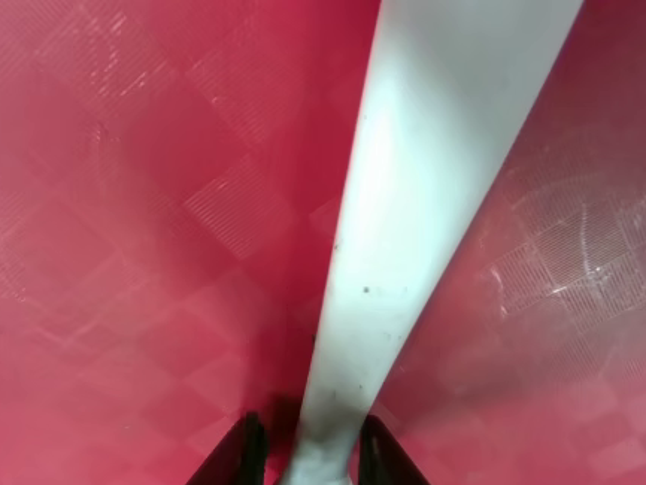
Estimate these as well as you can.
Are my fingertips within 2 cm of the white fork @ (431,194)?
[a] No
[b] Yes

a

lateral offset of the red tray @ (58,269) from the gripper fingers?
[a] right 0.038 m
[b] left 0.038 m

b

